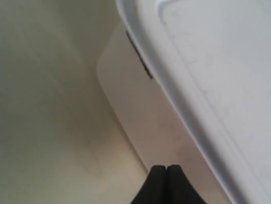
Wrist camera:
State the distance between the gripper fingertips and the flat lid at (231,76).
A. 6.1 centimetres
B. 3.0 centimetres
A. 6.1 centimetres
